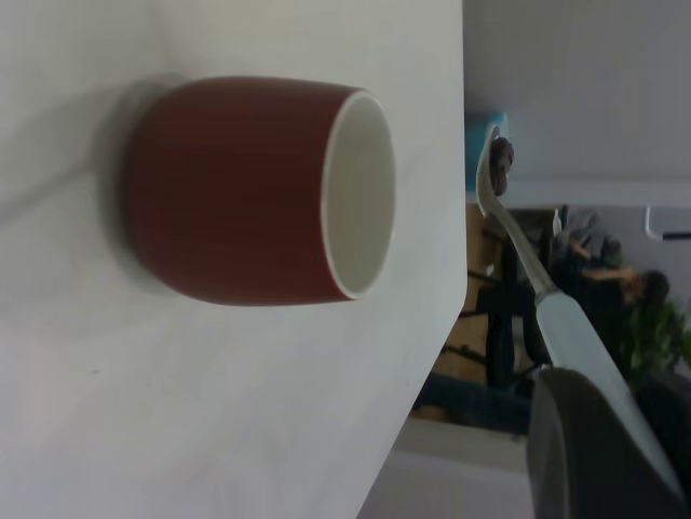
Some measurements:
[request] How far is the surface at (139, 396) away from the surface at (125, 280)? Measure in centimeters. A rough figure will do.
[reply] Close to 5 cm.
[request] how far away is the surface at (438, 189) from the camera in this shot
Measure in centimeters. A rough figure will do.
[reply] Roughly 67 cm.
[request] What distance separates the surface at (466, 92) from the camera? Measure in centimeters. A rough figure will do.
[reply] 147 cm, roughly.
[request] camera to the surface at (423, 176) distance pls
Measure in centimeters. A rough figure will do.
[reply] About 62 cm.
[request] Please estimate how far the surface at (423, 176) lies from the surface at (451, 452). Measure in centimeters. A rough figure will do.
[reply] About 157 cm, straight-line.
